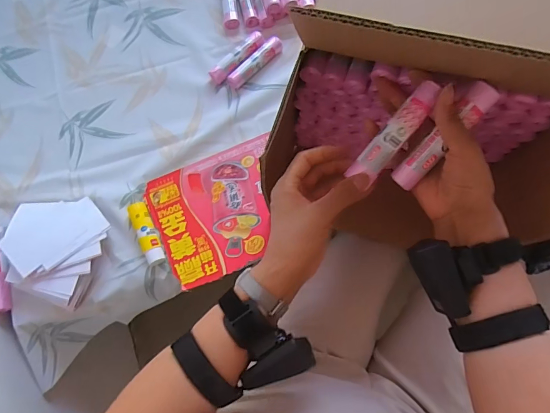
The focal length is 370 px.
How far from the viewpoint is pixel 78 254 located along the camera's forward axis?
56.2 cm

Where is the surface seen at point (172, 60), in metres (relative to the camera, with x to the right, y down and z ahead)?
(-0.196, -0.278, 0.701)

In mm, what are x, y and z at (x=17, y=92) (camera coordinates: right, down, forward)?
(-487, -214, 694)

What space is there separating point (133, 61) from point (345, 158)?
518 mm

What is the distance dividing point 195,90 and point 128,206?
0.798ft

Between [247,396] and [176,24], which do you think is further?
[176,24]

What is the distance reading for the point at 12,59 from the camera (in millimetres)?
716

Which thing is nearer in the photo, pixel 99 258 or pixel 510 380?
pixel 510 380

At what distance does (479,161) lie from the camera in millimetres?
339

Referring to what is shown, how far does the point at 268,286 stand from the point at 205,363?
8.7 cm

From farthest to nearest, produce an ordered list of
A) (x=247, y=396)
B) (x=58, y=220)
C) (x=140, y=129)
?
(x=140, y=129), (x=58, y=220), (x=247, y=396)

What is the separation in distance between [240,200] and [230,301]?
0.295 metres

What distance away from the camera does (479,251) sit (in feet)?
1.095

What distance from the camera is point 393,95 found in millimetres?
394

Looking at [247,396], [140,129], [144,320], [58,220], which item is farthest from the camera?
[144,320]

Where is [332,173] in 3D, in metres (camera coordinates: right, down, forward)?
(0.064, -0.036, 0.404)

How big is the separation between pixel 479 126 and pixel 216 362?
399 millimetres

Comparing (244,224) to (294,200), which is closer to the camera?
(294,200)

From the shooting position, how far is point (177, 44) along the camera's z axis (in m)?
0.713

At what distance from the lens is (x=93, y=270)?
58.2 centimetres

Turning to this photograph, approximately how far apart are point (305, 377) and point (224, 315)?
15.3cm

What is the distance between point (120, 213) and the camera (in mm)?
608

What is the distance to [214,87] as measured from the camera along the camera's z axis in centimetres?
68.1
